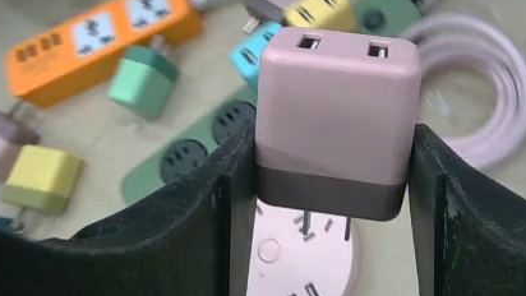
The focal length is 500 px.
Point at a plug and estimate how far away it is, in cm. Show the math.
Location: (338, 93)
Edge pixels: (324, 212), (345, 32)
Size in pixels = √((345 − 324)² + (212 − 32)²) = 181 px
Physical size ≈ 4.7 cm
Depth = focal length × physical size / size in pixels = 500 × 4.7 / 181 = 13.0 cm
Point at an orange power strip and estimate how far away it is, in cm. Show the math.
Location: (72, 56)
Edge pixels: (9, 87), (188, 1)
Size in pixels = √((188 − 9)² + (87 − 1)²) = 199 px
Physical size ≈ 16.0 cm
Depth = focal length × physical size / size in pixels = 500 × 16.0 / 199 = 40.2 cm
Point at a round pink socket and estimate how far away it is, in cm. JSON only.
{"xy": [301, 273], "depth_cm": 30.9}
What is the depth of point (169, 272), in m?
0.066
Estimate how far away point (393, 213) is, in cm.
13.2
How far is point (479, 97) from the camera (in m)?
0.363
